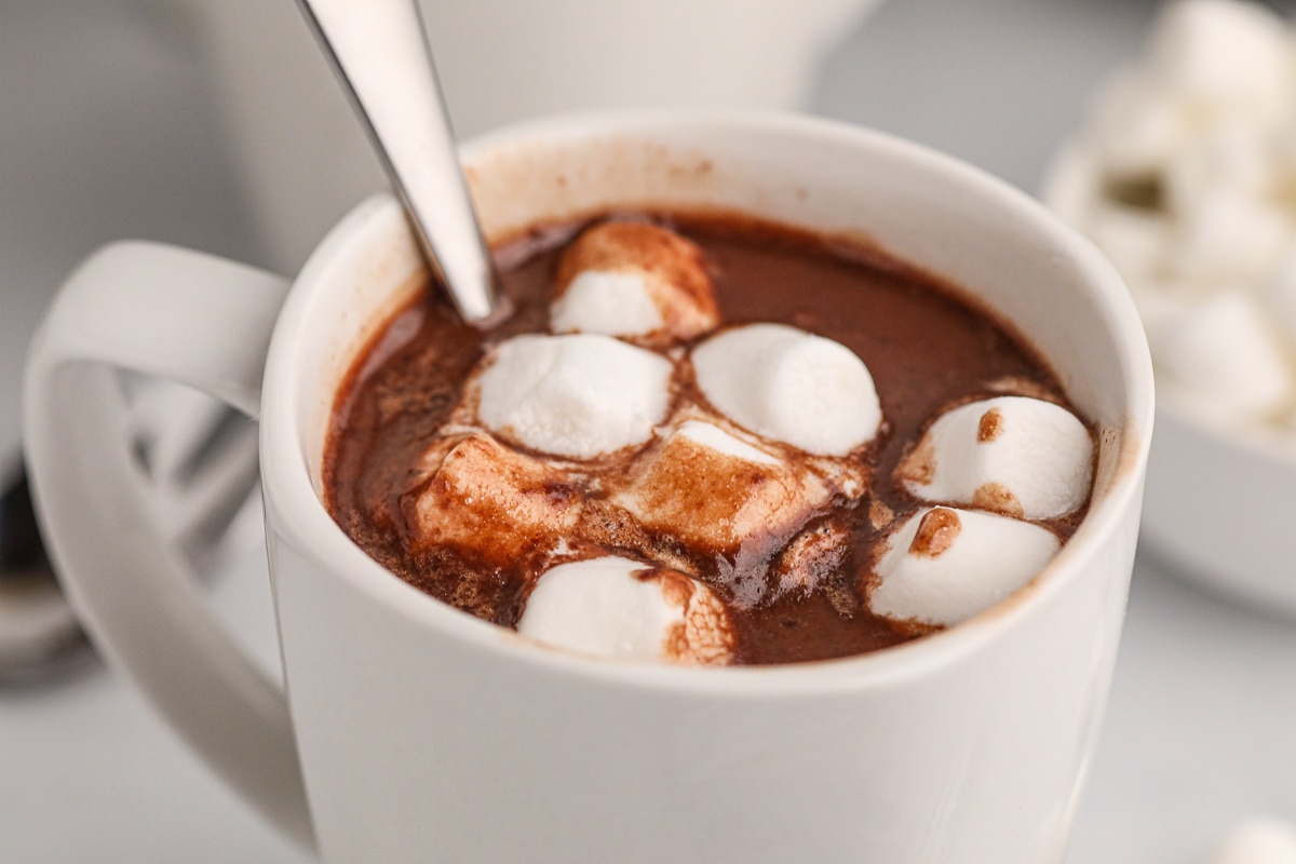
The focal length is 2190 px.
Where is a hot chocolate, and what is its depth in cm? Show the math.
Position in the image: (707, 447)
Opposite edges: (335, 436), (1091, 457)
Size in pixels = √((1091 - 335)² + (457 - 436)²) = 756 px
Physical size ≈ 7.3 cm
Depth = focal length × physical size / size in pixels = 2190 × 7.3 / 756 = 21.1 cm
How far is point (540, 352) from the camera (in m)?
0.21
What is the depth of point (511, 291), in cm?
23.4
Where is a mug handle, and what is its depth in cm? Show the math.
Position in the image: (122, 501)
Opposite edges: (111, 247), (293, 838)
Size in pixels = √((293 - 111)² + (838 - 247)²) = 618 px
Physical size ≈ 6.4 cm
Depth = focal length × physical size / size in pixels = 2190 × 6.4 / 618 = 22.7 cm
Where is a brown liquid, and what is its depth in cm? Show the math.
Position in the image: (750, 289)
Opposite edges: (329, 455), (1055, 382)
Size in pixels = √((1055 - 329)² + (455 - 382)²) = 730 px
Physical size ≈ 7.4 cm
Depth = focal length × physical size / size in pixels = 2190 × 7.4 / 730 = 22.2 cm
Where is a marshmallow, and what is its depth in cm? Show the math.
Position in the image: (629, 615)
Opposite edges: (527, 598), (732, 632)
Size in pixels = √((732 - 527)² + (632 - 598)²) = 208 px
Physical size ≈ 1.8 cm
Depth = focal length × physical size / size in pixels = 2190 × 1.8 / 208 = 19.0 cm
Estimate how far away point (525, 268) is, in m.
0.24
